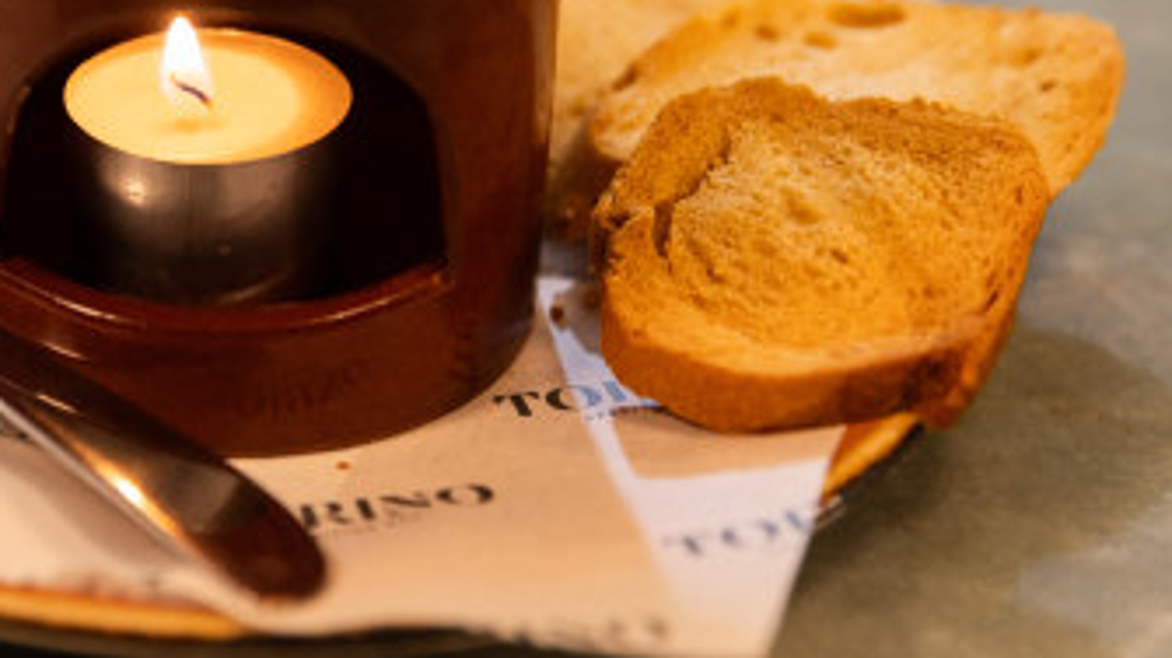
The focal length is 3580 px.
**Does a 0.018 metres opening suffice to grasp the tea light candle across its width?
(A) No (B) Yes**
(A)

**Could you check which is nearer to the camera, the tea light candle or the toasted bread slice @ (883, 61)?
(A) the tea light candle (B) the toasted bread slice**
(A)

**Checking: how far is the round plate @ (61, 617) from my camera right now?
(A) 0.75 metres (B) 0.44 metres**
(B)

